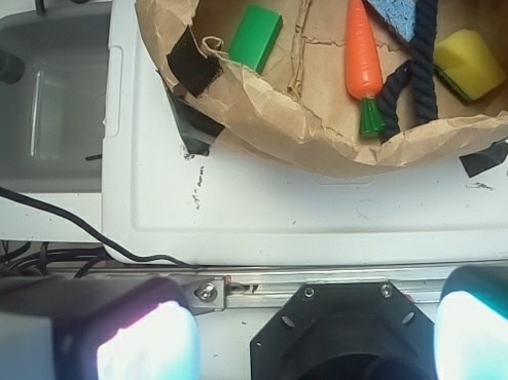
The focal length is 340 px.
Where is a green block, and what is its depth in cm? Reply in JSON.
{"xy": [256, 36], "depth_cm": 28.0}
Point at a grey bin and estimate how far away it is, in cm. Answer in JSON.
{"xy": [42, 103], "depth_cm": 35.1}
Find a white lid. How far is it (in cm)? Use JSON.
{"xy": [351, 206], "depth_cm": 28.5}
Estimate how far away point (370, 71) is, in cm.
27.1
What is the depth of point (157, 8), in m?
0.180
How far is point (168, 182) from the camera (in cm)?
29.2
